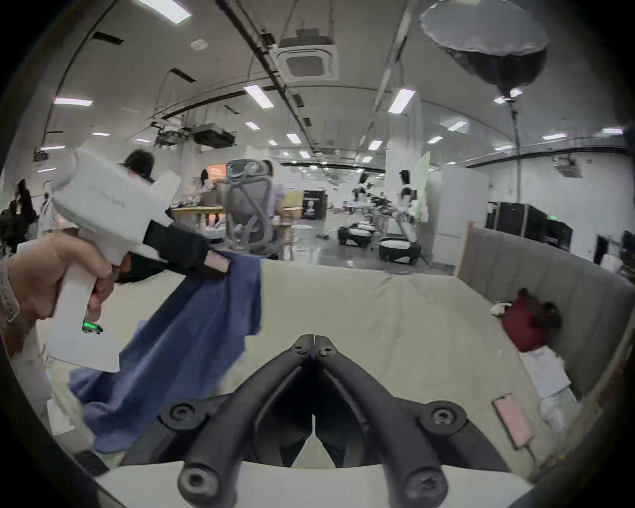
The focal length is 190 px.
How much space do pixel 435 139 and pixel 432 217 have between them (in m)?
4.21

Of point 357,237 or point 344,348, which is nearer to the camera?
point 344,348

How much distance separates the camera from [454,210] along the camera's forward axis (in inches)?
92.54

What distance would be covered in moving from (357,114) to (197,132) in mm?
4909

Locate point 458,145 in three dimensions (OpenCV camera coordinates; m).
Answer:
(4.768, -3.708, 4.463)

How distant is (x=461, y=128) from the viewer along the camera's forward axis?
396.4 cm

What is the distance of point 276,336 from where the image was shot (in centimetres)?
47.3

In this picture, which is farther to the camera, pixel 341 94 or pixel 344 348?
pixel 341 94

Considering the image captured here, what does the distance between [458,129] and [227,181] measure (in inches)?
272.02

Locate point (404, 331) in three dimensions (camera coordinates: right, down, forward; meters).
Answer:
(0.268, 0.239, 0.510)

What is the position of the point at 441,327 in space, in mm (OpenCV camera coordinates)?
(421, 246, 517)

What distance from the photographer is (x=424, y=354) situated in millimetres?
406

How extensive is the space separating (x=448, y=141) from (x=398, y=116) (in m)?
2.11

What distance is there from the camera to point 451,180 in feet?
7.41

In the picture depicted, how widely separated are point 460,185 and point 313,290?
114.73 inches

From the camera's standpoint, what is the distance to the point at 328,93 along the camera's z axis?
159.92 inches

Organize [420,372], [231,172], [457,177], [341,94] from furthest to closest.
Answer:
[341,94], [457,177], [231,172], [420,372]

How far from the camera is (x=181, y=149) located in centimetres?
461.3

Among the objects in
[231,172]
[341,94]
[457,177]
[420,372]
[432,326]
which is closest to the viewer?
[420,372]

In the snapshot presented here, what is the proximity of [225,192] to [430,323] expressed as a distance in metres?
1.43

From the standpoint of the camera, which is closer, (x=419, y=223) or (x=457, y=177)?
(x=457, y=177)

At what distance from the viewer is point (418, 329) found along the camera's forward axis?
0.51 meters

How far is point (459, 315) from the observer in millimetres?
569
